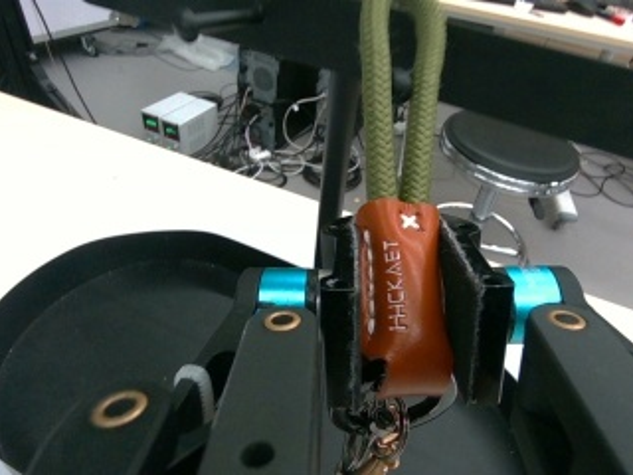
How much more depth does the spot at <139, 133> have than the thin upright post at <335, 149>?

151.6 centimetres, approximately.

What is the distance between the spot at <380, 78> and the bar at <527, 80>, measured point to point?

Estimated: 5.6 centimetres.

Do you think the spot at <380, 78> or the spot at <471, 44> is closer to the camera?

Going with the spot at <380, 78>.

Is the bar at <527, 80> nearer the camera than the spot at <281, 62>, or is it the reverse?

The bar at <527, 80>, it seems.

For the log: distance between the spot at <471, 44> and the thin upright post at <335, 149>?

About 6.9 centimetres, straight-line.

For this image, determine the depth of the spot at <305, 52>.

15.5 centimetres from the camera.

